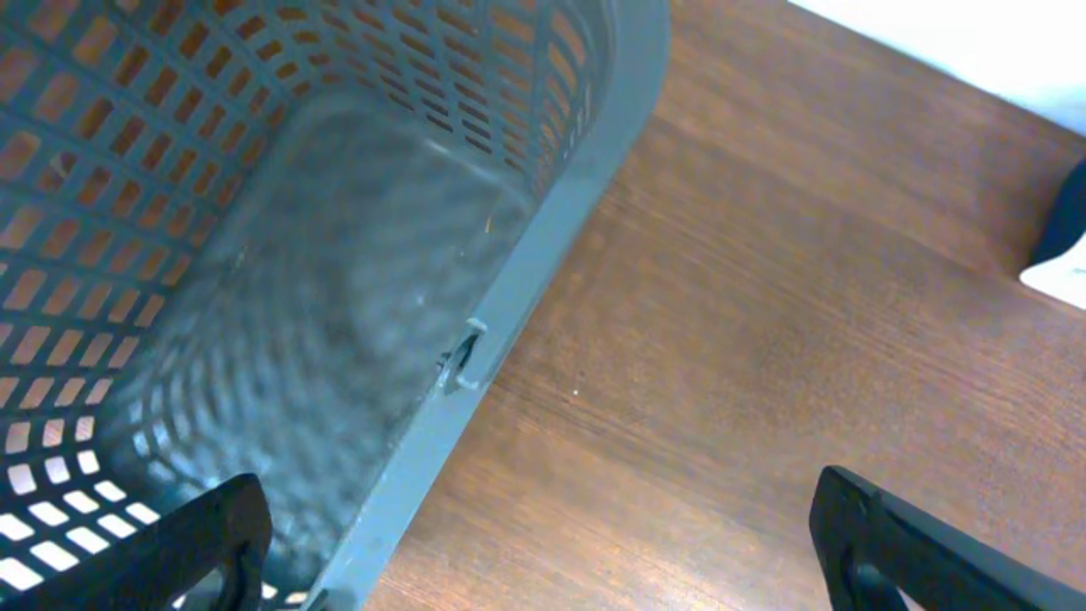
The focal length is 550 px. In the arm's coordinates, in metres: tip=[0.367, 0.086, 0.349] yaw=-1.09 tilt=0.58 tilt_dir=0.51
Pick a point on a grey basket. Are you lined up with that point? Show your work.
Grey basket: at (268, 340)
Where the gripper would land: (551, 404)
Offset right in the picture ~ -0.226 m
Offset up in the picture ~ 0.049 m
Picture right, in the arm's axes = (cos(yaw), sin(yaw)) = (cos(-1.09), sin(-1.09)) = (0.462, -0.887)
Picture up, in the arm's axes = (-sin(yaw), cos(yaw)) = (0.887, 0.462)
Move = offset right * picture right + offset up * picture up = -0.226 * (0.462, -0.887) + 0.049 * (0.887, 0.462) = (-0.061, 0.223) m
Target = tip + move = (0.367, 0.086) + (-0.061, 0.223) = (0.306, 0.309) m
Distance to move = sqrt((-0.061)**2 + 0.223**2) = 0.231 m
Lined up (within 0.02 m)? 0.231 >= 0.02, so no
